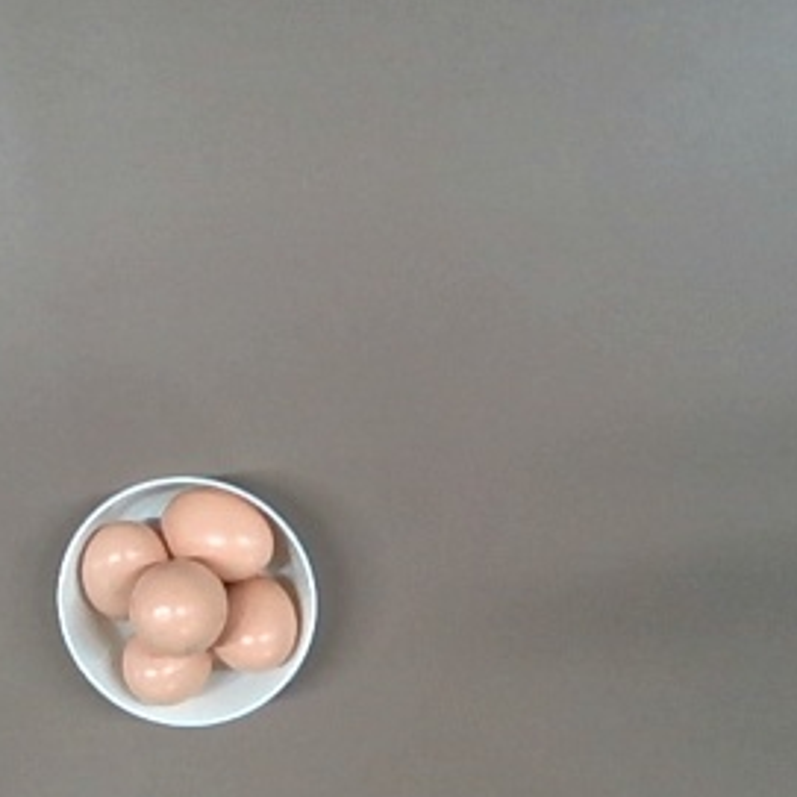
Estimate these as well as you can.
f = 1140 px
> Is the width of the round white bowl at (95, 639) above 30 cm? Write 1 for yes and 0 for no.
0
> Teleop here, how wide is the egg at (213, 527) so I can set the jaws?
3.3 cm
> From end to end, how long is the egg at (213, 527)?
5.3 cm
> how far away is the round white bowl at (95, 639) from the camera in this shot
53.8 cm
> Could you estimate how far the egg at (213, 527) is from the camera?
51.6 cm
